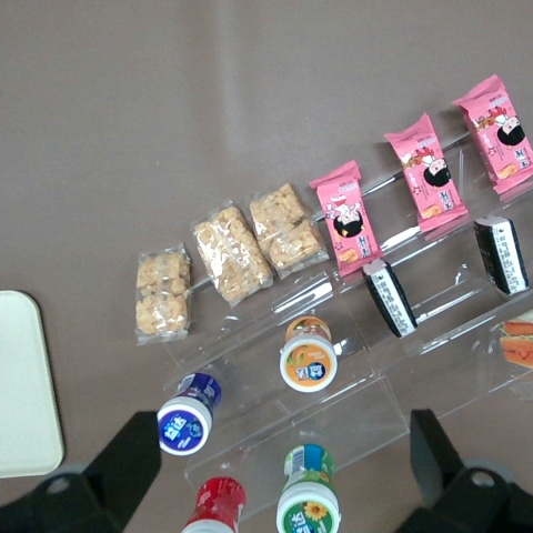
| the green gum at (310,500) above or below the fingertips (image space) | below |
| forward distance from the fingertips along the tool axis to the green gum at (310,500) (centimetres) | 19 |
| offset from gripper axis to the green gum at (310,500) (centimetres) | right by 0, then down by 17 |
